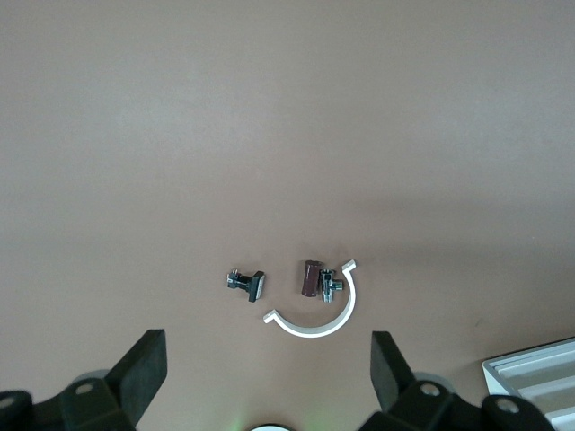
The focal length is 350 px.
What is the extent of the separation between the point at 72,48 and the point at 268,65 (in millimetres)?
332

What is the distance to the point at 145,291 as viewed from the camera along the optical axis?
659 millimetres

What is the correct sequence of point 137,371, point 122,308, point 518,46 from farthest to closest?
point 122,308 > point 518,46 > point 137,371

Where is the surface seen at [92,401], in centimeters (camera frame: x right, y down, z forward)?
(-6.0, 5.5, 10.4)

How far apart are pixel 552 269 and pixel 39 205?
94.6 cm

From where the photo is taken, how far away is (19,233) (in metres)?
0.64

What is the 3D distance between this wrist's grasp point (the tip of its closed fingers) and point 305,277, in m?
0.46

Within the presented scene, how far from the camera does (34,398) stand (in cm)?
70.8

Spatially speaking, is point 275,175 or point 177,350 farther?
point 177,350

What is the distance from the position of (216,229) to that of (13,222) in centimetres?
38.2

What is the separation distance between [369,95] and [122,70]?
420 mm

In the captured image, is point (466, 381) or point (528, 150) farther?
point (466, 381)

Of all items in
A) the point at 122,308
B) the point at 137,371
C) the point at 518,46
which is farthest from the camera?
the point at 122,308

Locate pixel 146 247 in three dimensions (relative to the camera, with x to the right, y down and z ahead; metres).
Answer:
(-0.266, 0.052, 0.643)

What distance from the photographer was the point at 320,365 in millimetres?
679

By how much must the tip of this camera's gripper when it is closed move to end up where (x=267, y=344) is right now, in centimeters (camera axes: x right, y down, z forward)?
(-3.4, 18.0, 50.9)

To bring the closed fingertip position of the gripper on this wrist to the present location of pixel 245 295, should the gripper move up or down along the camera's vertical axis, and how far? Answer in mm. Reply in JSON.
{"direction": "down", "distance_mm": 82}

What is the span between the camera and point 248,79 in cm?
58.3

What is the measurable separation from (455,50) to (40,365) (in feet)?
3.18

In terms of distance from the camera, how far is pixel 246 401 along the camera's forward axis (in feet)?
2.29

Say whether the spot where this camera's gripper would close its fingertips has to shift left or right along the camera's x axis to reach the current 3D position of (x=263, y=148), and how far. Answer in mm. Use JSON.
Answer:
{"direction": "left", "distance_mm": 36}

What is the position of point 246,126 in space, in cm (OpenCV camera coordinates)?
(-7.5, -16.0, 59.8)

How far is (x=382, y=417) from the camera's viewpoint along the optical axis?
8.9cm

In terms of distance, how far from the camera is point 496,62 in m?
0.57

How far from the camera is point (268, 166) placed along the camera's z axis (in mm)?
610

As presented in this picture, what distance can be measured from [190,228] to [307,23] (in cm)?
40.3

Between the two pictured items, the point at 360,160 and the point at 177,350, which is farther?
the point at 177,350
